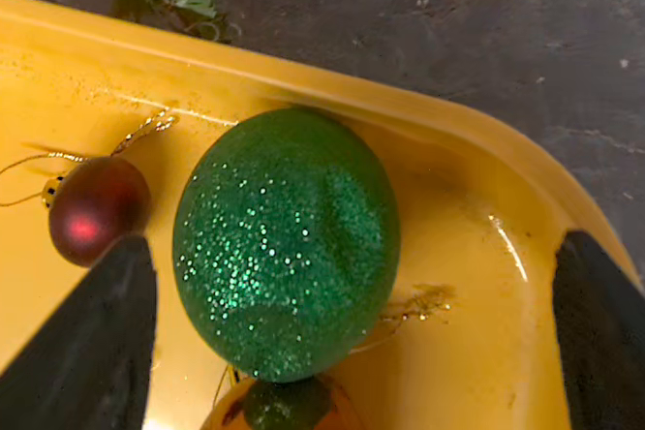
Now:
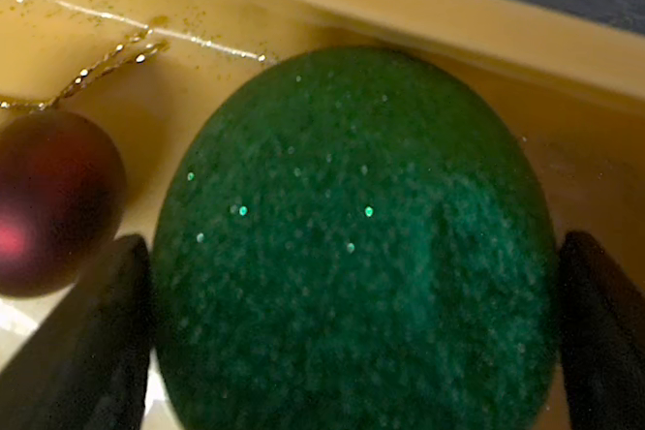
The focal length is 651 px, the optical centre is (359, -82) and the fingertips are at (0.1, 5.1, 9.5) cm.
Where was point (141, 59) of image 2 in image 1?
[163, 128]
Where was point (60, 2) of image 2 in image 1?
[115, 94]
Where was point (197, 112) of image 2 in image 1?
[194, 156]
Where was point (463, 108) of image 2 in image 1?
[344, 139]
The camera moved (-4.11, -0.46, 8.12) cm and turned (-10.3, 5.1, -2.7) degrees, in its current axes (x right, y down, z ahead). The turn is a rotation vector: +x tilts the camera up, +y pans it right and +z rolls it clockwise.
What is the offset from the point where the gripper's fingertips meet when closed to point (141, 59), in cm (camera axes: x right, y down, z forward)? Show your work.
In image 1: (163, 128)
Lens distortion: small, but non-square pixels can throw off triangulation
Depth by eye: about 12.8 cm
Right of the camera: about -4.3 cm
Down from the camera: about 2.6 cm
From the fingertips = (right, down, depth) - fingertips = (-4.3, 2.6, 12.8) - (0.1, 5.1, 9.5) = (-4.4, -2.5, 3.3) cm
If I closed now, would that point be between the fingertips? no
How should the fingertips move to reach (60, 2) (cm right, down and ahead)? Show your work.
In image 1: (115, 94)
Lens distortion: small, but non-square pixels can throw off triangulation
Depth by eye: about 13.1 cm
Right of the camera = (x - centre x) * depth / focal length = (60 - 359) * 13.1 / 651 = -6.0 cm
Down from the camera = (y - centre y) * depth / focal length = (2 - (-82)) * 13.1 / 651 = 1.7 cm
From the fingertips = (right, down, depth) - fingertips = (-6.0, 1.7, 13.1) - (0.1, 5.1, 9.5) = (-6.1, -3.4, 3.6) cm
If I closed now, would that point be between the fingertips? no
